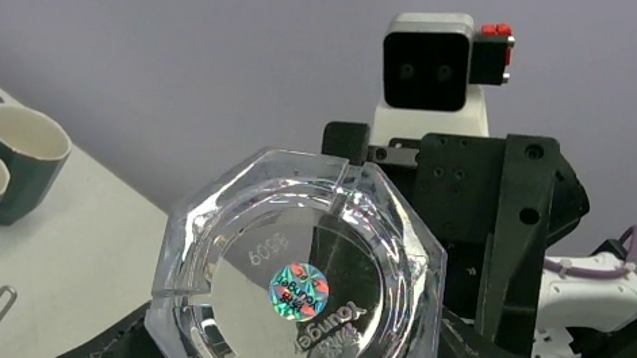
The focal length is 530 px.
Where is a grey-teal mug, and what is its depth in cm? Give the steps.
Pixel: (23, 137)
Endpoints: (17, 105), (37, 206)
Span in the image = √((37 − 17)² + (206 − 105)²) = 103 px
Actual span ≈ 10.7 cm
Distance from the camera = focal length × actual span ÷ span in the image = 530 × 10.7 ÷ 103 = 55.1 cm
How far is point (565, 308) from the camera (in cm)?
43.9
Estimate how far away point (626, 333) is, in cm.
49.7
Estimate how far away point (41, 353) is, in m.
0.504
